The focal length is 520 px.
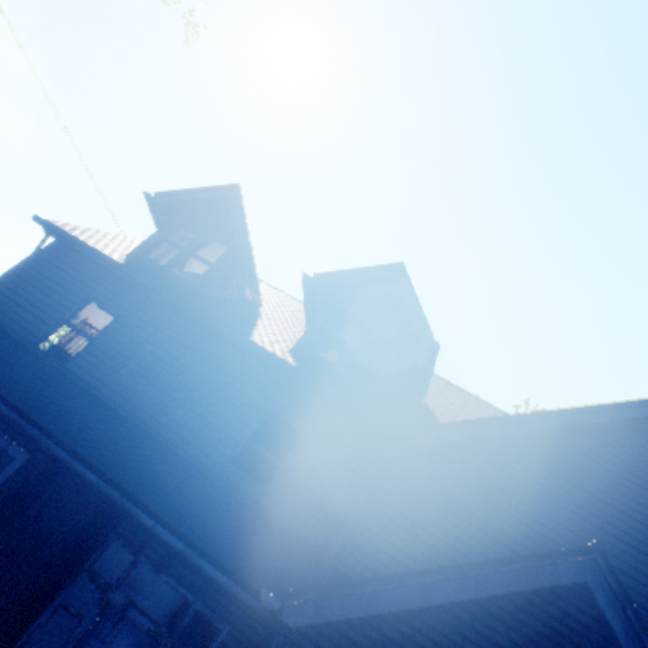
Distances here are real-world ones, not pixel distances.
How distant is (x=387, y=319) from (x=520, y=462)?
4.12 meters

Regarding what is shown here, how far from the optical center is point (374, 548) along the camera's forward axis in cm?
920

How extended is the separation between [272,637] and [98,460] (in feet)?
12.6

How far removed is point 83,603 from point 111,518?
411 cm

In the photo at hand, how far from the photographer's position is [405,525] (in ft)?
30.7

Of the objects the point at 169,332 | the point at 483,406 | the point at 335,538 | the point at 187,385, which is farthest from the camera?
the point at 483,406

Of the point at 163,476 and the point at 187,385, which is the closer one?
the point at 163,476

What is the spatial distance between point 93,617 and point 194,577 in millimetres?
1500

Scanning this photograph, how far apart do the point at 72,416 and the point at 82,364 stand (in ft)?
5.76

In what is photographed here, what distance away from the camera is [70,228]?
44.5ft

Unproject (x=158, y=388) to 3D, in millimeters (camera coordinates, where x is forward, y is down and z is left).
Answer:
(10973, 1239, 3253)

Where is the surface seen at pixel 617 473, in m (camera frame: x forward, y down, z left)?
(9.68, 2.79, -5.56)

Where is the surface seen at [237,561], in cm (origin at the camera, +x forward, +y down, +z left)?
(817, 341, 120)

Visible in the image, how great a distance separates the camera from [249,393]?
10.8 metres

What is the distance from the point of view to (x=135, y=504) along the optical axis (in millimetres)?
8561

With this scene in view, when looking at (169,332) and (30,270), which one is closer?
(169,332)

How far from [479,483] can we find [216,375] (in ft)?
18.2

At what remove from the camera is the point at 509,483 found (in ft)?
31.7

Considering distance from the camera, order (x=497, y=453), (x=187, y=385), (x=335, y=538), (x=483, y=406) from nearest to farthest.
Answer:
(x=335, y=538) < (x=497, y=453) < (x=187, y=385) < (x=483, y=406)

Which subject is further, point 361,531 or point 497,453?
point 497,453

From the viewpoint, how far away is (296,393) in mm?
10809

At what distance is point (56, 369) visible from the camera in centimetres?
1119

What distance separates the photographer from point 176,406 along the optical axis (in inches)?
423
